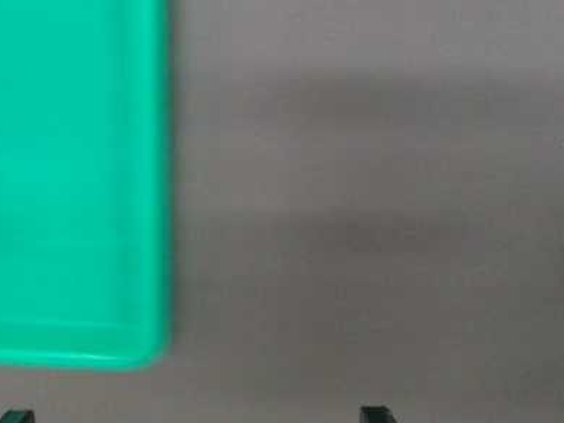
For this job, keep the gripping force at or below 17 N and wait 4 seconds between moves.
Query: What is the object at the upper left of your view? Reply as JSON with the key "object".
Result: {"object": "tray"}
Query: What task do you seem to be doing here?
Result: You seem to be moving your open gripper over a grey surface near a green tray, with nothing visibly held.
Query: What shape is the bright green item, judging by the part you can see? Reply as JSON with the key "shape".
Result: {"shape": "rectangular with a rounded corner"}
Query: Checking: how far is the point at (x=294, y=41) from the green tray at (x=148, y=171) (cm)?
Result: 13.0 centimeters
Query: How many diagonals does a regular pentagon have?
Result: Five diagonals
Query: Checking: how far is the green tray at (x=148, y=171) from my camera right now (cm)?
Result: 37.3 centimeters
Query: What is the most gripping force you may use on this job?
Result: You may use a gripping force of at most 17 N.
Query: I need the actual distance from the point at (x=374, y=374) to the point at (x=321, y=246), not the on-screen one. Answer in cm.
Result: 14.0 centimeters
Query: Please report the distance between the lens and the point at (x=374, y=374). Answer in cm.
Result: 49.7 centimeters
